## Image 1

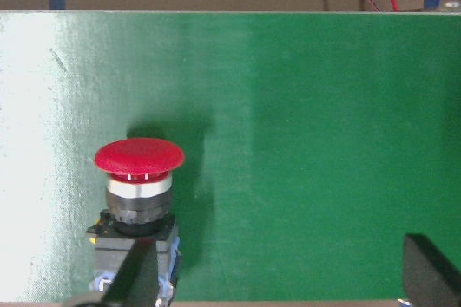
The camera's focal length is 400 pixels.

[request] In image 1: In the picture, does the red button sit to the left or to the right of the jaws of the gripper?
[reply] Left
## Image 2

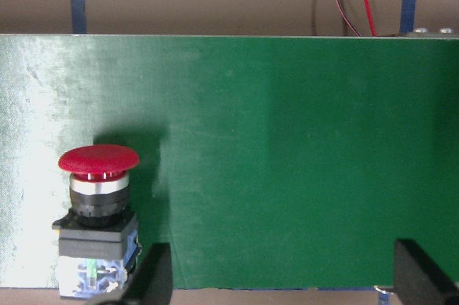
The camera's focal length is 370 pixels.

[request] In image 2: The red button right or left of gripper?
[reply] Left
